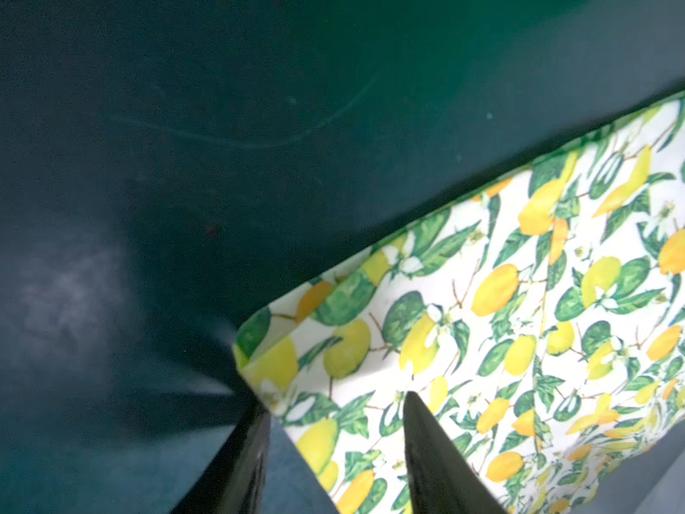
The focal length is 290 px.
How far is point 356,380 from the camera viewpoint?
0.091 metres

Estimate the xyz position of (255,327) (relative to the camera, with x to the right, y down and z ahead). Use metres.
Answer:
(-0.024, 0.018, 0.079)

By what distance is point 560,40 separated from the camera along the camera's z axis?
0.089 m

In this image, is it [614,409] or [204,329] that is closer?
[204,329]

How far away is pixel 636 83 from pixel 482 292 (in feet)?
0.319

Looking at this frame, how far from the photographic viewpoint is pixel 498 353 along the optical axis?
124mm

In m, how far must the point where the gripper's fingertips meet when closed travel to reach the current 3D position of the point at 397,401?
0.024

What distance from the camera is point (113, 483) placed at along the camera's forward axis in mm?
83

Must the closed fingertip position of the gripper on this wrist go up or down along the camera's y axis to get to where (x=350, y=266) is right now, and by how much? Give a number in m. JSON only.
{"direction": "up", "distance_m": 0.046}

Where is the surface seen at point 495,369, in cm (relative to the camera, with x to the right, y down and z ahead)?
(6.5, 4.5, 12.6)

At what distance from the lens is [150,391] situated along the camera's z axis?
0.254 feet

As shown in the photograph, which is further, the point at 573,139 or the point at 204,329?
the point at 573,139

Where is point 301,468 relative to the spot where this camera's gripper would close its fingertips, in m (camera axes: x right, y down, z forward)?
(-0.012, 0.025, 0.014)

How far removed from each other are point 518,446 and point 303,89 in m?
0.192

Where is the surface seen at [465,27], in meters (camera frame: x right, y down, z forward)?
(0.032, -0.056, 0.075)

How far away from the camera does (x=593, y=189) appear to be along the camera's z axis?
0.112 meters

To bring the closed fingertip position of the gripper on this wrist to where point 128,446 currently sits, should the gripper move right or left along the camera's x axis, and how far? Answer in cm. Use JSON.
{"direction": "left", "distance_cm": 5.7}

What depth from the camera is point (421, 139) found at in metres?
0.083

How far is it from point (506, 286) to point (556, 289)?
33 millimetres

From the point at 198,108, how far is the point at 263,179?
0.019 metres

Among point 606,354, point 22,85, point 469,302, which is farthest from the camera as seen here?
point 606,354

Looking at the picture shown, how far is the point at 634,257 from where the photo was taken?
0.139 meters

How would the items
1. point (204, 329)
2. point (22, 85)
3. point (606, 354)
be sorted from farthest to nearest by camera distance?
1. point (606, 354)
2. point (204, 329)
3. point (22, 85)

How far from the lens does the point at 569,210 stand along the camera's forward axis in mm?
110

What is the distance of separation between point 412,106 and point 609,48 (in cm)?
8.0

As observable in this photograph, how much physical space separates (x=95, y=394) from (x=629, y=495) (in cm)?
67.7

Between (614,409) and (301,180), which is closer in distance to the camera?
(301,180)
